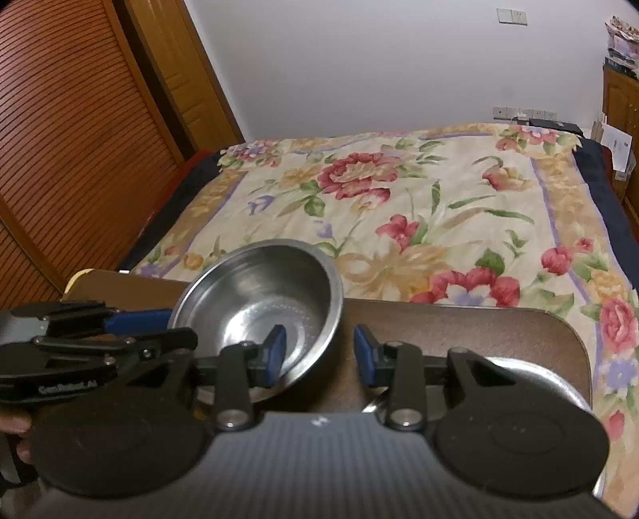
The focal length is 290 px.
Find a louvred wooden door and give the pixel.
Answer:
[60,140]

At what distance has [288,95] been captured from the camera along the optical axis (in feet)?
5.55

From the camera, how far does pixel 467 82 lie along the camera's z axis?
4.105ft

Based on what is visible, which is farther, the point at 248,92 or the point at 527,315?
the point at 248,92

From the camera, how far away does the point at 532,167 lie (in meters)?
0.64

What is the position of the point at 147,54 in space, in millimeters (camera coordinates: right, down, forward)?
(-658, -784, 762)

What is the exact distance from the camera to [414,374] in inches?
3.02

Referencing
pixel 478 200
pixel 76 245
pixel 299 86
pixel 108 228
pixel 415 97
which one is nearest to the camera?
pixel 478 200

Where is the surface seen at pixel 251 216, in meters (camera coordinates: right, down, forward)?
(-0.207, -0.133, 0.843)

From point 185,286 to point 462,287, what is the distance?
44.8 cm

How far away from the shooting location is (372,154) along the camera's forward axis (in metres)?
0.93

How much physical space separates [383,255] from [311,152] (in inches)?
24.80

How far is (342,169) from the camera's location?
2.971ft

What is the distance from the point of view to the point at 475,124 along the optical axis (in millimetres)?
860

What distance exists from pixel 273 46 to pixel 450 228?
1617 mm

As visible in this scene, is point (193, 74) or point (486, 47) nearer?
point (486, 47)

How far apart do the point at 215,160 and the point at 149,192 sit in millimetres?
307

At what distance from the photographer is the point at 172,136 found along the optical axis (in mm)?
989
